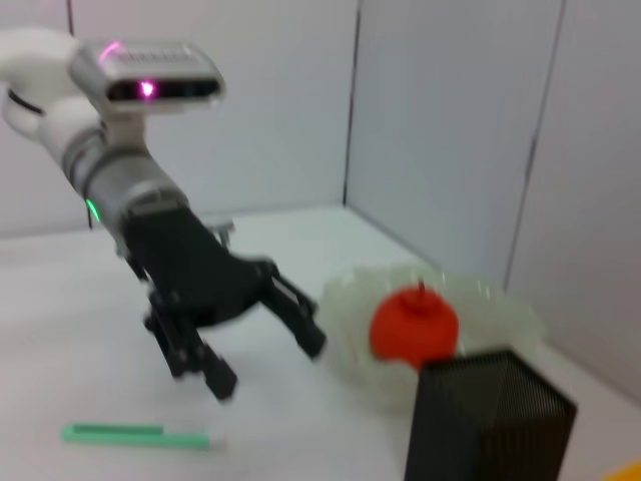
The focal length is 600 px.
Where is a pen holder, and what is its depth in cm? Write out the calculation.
Pixel: (468, 423)
Endpoints: (414, 415), (575, 415)
Span in the image = 575 - 414 = 161 px
Physical span: about 10.1 cm
Depth = focal length * physical span / span in the image = 600 * 10.1 / 161 = 37.6 cm
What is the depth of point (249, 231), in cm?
89.3
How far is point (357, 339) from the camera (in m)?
0.610
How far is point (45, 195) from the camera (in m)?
0.827
